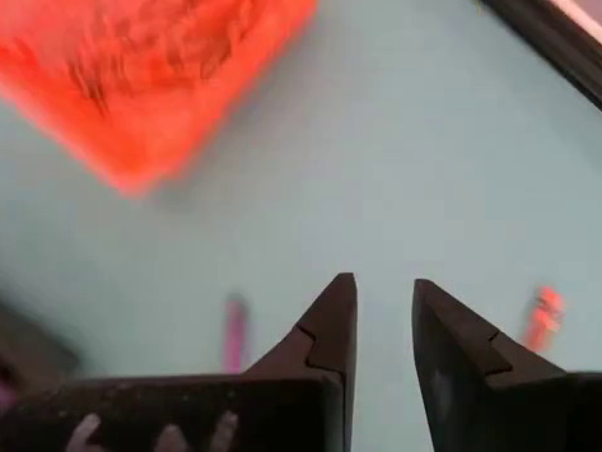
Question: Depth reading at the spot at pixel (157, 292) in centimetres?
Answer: 23.7

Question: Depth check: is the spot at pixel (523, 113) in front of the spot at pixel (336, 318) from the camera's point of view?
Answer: no

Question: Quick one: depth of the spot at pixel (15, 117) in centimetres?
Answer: 25.2

